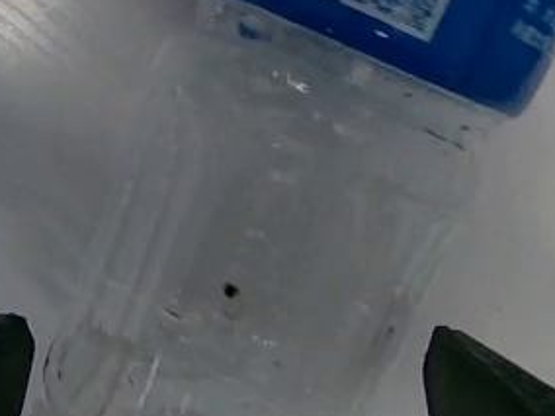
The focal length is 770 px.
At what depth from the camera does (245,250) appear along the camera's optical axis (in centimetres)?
18.0

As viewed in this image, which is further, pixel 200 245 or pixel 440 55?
pixel 200 245

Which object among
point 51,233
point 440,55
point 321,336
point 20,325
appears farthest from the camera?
point 321,336

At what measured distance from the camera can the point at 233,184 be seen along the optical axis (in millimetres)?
175

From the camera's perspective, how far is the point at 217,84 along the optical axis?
168mm

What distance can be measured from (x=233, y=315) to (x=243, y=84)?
5.5 centimetres

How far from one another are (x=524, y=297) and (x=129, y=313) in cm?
10.1

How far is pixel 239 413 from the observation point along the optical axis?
193 mm

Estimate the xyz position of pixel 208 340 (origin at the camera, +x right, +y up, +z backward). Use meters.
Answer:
(-0.017, -0.032, -0.185)

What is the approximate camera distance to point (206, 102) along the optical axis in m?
0.168

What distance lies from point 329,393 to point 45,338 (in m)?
0.072

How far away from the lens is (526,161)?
18.8 centimetres

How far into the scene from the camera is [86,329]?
178 millimetres

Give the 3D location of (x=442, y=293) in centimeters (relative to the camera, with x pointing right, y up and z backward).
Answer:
(4.2, -2.2, -19.4)

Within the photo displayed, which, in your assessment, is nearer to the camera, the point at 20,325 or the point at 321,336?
the point at 20,325

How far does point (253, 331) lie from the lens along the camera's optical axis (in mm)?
187

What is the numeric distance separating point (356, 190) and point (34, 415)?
9.5 centimetres

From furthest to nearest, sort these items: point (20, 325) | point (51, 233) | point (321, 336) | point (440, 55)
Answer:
1. point (321, 336)
2. point (51, 233)
3. point (20, 325)
4. point (440, 55)

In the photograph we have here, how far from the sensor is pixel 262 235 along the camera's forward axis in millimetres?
180

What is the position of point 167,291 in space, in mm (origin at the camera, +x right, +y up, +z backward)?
(-26, -20, -179)

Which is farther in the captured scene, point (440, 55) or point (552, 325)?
point (552, 325)

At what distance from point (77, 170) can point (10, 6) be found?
36mm

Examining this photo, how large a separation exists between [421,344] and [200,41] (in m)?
0.094
